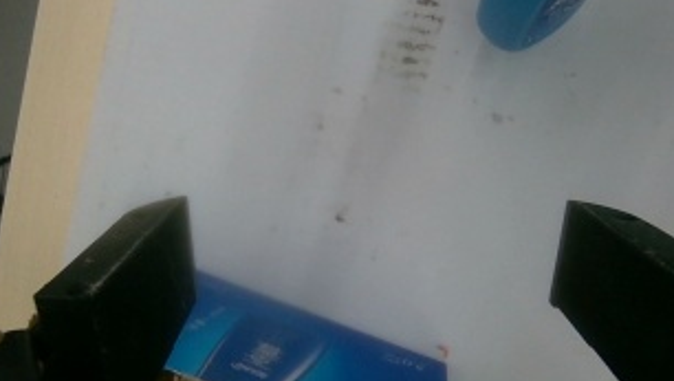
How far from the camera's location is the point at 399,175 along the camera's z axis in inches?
15.01

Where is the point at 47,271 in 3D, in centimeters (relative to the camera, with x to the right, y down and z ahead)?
(-29.0, 8.1, 46.6)

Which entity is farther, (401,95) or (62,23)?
(62,23)

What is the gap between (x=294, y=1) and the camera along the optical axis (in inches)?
15.32

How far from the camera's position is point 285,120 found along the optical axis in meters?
0.396

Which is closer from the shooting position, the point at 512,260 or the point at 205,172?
the point at 512,260

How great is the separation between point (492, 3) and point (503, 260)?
18.9cm

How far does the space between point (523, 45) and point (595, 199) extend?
0.127 metres

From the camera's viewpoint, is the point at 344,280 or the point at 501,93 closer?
the point at 501,93

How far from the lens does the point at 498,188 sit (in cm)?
36.8

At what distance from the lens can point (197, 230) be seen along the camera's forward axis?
416mm

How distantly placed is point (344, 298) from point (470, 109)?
181 millimetres

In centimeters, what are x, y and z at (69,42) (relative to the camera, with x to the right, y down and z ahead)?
(-25.2, -13.9, 44.8)

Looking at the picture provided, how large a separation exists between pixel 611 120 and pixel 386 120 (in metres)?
0.163

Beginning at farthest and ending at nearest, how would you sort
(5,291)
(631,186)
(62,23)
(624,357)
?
(5,291) → (62,23) → (631,186) → (624,357)

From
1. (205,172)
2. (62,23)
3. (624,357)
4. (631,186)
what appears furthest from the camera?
(62,23)

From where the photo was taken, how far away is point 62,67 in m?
0.451

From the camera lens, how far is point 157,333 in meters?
0.085

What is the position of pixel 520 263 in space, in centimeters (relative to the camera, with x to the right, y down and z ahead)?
(14.1, 5.6, 36.8)

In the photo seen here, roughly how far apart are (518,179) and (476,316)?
11.1 centimetres

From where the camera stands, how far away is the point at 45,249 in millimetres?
465

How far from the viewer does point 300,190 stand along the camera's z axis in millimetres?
397

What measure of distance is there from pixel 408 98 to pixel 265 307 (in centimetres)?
20.1
